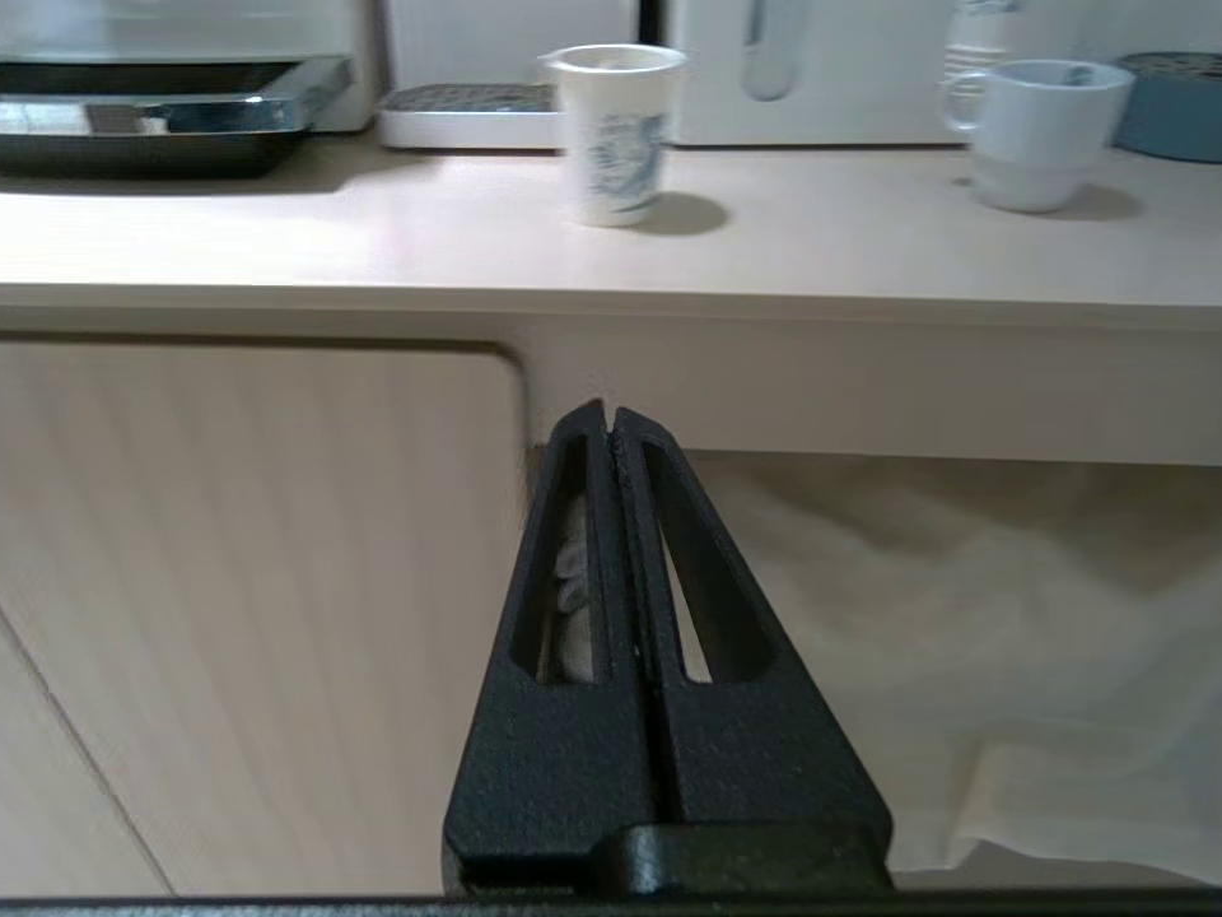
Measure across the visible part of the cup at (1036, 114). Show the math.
Actual span ≈ 9.7 cm
Edge pixels: (1036, 60), (1036, 212)
Span in the image = 212 - 60 = 152 px
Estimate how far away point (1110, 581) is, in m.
0.686
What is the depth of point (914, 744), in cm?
75.7
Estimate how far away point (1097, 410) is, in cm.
46.2
